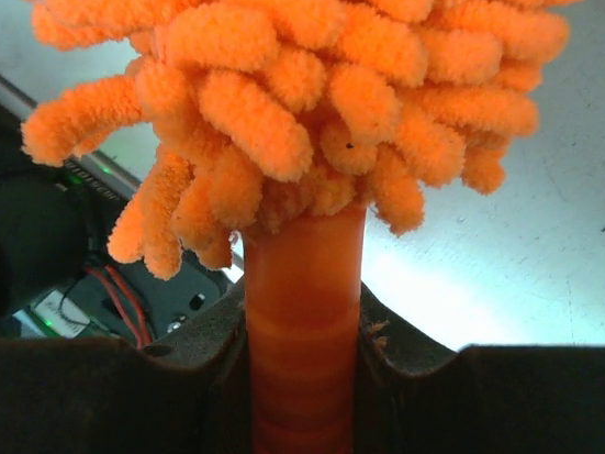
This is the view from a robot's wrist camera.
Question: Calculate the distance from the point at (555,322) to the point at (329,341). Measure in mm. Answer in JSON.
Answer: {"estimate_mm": 175}

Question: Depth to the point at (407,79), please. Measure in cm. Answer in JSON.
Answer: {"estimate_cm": 6.5}

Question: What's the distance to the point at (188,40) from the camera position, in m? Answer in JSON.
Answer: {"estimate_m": 0.060}

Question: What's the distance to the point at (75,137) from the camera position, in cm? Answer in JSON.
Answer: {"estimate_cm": 7.2}

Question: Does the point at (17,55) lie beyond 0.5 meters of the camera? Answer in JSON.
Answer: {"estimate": false}

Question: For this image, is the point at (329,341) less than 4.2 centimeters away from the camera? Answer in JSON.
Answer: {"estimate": false}

